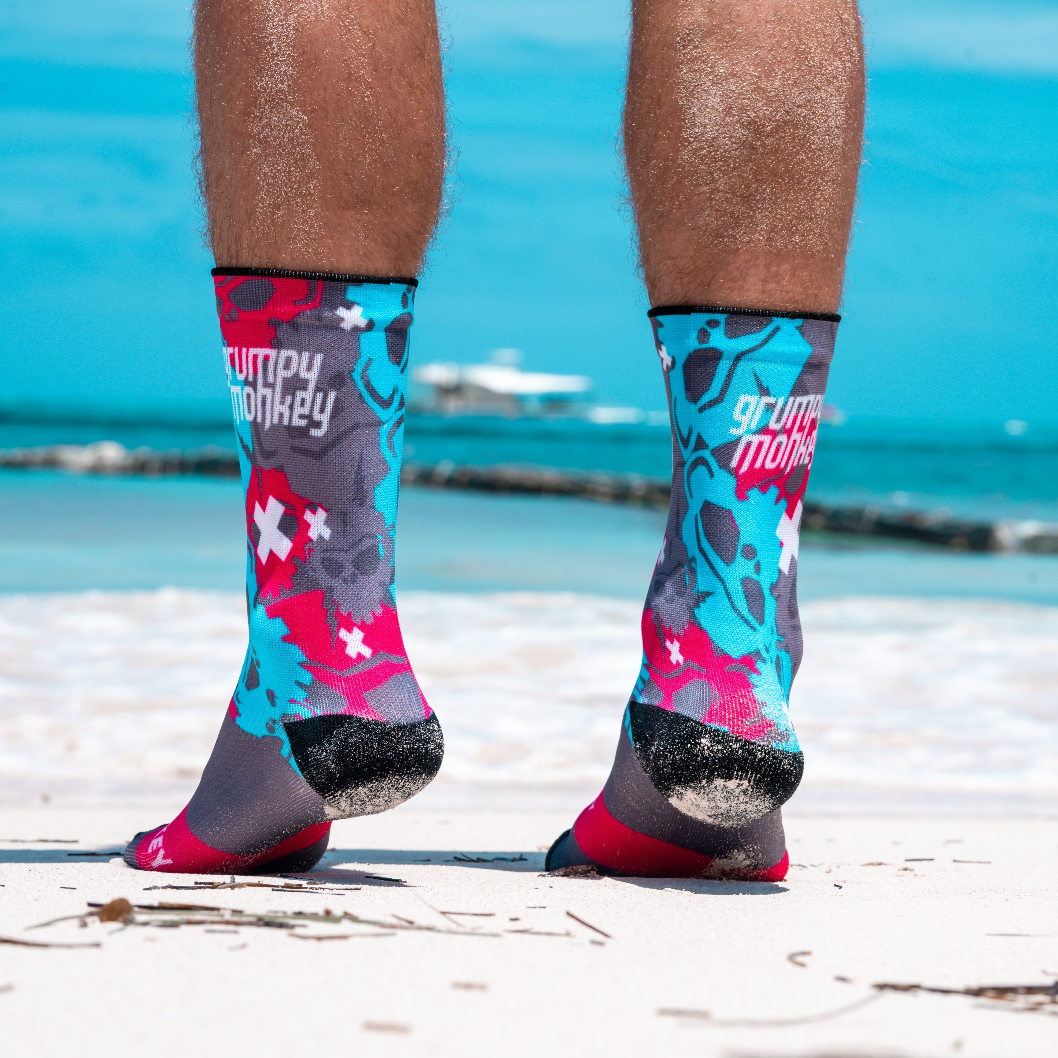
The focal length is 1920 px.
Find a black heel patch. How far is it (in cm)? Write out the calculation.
Location: (711, 767)
Endpoints: (628, 727), (787, 799)
Span in pixels = sqrt((787 - 628)^2 + (799 - 727)^2) = 175 px
Actual span: about 7.6 cm
Distance = focal length * actual span / span in pixels = 1920 * 7.6 / 175 = 83.4 cm
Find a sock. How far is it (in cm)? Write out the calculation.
Location: (311, 578)
Endpoints: (290, 870), (332, 277)
Span in pixels = sqrt((332 - 290)^2 + (870 - 277)^2) = 594 px
Actual span: about 26.8 cm
Distance = focal length * actual span / span in pixels = 1920 * 26.8 / 594 = 86.6 cm
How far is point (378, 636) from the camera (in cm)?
86.9
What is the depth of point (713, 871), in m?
0.872
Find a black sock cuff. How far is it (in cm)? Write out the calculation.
Location: (309, 276)
Endpoints: (212, 270), (417, 282)
Span in pixels = sqrt((417 - 212)^2 + (282 - 270)^2) = 205 px
Actual span: about 9.1 cm
Distance = focal length * actual span / span in pixels = 1920 * 9.1 / 205 = 85.2 cm
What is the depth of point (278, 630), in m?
0.869
